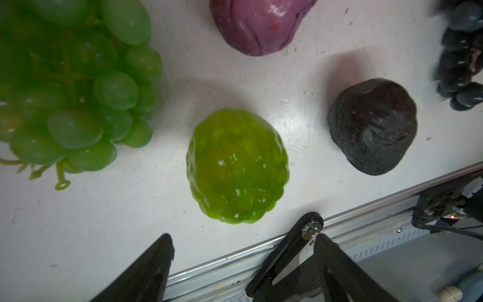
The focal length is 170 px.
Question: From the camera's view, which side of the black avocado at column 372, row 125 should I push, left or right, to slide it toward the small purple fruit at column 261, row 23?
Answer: right

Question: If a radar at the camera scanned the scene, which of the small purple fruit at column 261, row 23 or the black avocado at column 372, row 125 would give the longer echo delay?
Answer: the black avocado

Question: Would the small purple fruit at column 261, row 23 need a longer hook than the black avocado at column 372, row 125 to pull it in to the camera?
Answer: no

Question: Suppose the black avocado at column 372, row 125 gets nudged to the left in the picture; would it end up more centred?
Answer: yes

